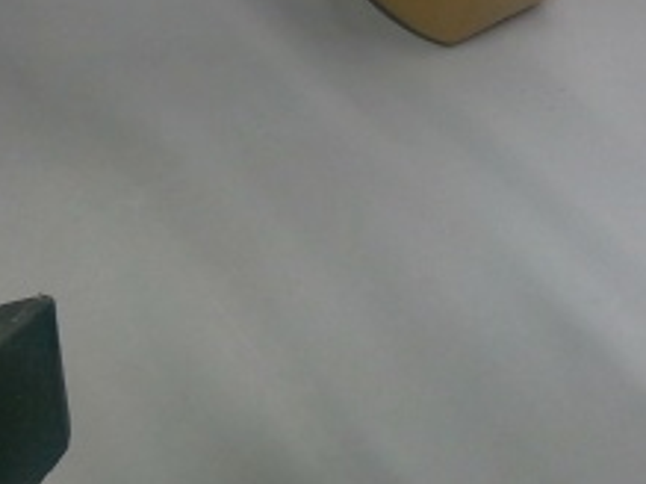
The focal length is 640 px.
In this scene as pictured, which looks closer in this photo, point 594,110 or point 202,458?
point 202,458

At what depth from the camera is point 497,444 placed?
14.8cm

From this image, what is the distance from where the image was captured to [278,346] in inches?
6.13

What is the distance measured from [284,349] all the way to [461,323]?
45 mm

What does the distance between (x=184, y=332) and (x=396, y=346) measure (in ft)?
0.172

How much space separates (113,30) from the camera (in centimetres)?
20.0

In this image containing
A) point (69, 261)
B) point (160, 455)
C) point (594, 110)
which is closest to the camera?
point (160, 455)

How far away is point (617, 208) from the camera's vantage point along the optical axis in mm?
182

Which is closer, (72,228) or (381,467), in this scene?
(381,467)

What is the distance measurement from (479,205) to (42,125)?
12.5 centimetres

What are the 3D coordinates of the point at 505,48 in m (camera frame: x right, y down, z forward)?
(0.058, -0.061, 0.207)

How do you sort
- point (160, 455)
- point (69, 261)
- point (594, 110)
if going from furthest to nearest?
point (594, 110) > point (69, 261) > point (160, 455)

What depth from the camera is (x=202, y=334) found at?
0.511 ft

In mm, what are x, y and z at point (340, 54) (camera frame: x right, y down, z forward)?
(5, -58, 201)

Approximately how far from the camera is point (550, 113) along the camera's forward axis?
0.196 meters

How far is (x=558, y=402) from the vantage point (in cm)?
15.4

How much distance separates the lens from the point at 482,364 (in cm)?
15.7

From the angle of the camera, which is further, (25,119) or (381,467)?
(25,119)

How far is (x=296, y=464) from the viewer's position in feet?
0.468

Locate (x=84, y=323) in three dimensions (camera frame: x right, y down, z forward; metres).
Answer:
(-0.059, 0.020, 0.155)

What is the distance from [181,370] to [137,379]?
0.010 metres

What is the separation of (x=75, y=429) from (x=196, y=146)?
0.082m

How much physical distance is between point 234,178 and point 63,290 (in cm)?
5.4
